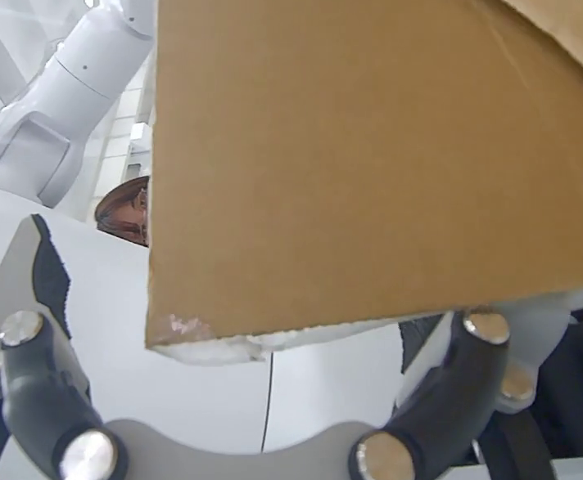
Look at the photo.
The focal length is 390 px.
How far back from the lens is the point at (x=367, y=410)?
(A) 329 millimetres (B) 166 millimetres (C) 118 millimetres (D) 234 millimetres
(A)
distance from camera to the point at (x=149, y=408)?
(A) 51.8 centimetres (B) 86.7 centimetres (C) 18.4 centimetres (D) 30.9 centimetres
(D)
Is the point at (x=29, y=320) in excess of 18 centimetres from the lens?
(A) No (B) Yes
(A)
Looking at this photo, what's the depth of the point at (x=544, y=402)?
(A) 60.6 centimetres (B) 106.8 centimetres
(A)
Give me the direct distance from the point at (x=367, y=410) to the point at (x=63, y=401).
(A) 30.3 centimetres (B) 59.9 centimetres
(A)
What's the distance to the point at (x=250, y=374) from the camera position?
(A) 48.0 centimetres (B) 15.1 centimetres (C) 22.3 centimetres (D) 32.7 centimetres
(D)
